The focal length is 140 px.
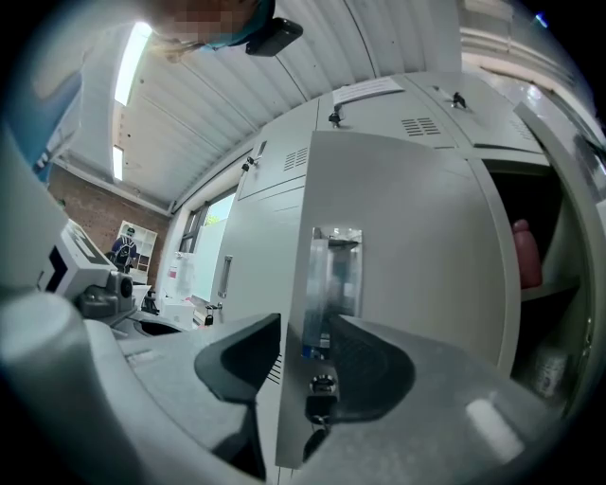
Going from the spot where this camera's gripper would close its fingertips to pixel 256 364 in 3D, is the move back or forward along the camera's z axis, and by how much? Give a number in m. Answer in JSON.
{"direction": "back", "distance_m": 0.041}

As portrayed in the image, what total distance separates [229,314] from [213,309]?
5.3 centimetres

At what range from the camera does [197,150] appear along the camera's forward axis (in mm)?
1767

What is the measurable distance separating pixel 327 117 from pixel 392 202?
38.7 centimetres

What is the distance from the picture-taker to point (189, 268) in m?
1.147

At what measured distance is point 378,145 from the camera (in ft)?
0.497

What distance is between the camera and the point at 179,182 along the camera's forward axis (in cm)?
247.0

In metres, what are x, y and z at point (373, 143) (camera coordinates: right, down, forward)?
(0.090, -0.127, 0.153)

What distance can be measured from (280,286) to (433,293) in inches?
8.48

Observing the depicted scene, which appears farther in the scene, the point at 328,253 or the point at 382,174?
the point at 382,174

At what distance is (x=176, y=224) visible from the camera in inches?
118.01

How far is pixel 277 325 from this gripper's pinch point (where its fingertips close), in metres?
0.019

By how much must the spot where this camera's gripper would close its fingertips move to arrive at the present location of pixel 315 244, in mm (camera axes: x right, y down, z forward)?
(17, -51, 13)

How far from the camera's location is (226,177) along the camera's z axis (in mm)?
2057

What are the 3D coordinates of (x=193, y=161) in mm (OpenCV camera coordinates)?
(-1979, -1445, 1991)

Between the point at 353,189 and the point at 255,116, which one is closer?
the point at 353,189

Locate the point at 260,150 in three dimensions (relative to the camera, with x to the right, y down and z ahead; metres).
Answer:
(-0.161, -0.344, 0.471)

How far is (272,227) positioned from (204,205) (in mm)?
3460

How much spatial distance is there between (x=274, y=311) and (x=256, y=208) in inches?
9.76

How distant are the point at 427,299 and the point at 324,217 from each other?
11.8 centimetres

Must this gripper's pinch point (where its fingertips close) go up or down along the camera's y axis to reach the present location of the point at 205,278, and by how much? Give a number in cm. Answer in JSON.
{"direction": "down", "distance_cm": 50.5}

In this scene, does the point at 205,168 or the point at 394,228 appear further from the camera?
the point at 205,168

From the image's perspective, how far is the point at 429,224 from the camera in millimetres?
116

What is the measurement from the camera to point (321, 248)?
11.7 cm

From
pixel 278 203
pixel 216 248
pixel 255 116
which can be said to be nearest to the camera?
pixel 278 203

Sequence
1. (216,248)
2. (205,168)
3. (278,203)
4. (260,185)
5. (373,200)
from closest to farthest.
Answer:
(373,200) → (278,203) → (260,185) → (216,248) → (205,168)

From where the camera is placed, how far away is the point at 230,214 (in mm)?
418
